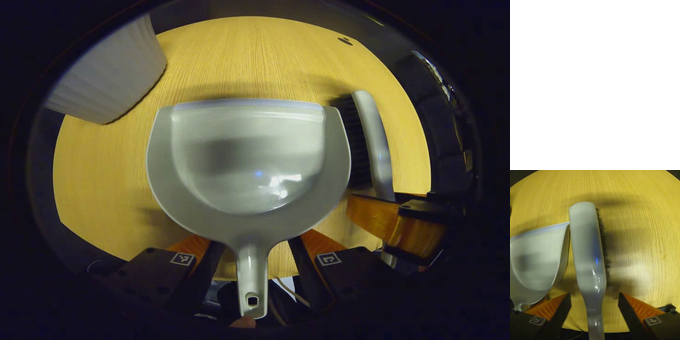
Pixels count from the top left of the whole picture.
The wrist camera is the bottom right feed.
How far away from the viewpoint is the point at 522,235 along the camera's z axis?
181 mm

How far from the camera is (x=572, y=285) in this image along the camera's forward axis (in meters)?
0.166

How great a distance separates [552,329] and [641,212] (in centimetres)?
22.0

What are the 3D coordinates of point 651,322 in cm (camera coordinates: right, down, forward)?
(4.9, 6.2, 5.6)

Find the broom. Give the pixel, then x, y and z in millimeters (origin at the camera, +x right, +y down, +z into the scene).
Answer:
(587, 250), at (-9, -6, 128)

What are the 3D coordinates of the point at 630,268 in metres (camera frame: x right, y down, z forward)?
(0.057, 0.024, 0.154)

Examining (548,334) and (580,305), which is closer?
(548,334)

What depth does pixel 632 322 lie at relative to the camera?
0.260 feet

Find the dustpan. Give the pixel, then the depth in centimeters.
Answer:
(534, 259), 17.5 centimeters

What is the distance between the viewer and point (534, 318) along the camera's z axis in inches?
2.32

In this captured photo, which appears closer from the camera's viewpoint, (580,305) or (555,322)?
(555,322)

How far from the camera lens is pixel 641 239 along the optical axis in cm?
15.1

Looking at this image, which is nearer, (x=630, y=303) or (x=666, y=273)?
(x=630, y=303)

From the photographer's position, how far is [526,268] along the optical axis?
178 millimetres

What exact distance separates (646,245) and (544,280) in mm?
196

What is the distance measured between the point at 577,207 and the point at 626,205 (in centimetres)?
8.5

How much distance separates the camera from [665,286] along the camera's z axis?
144mm

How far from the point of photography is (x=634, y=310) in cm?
8.7

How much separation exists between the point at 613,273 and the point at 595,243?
2.48 inches
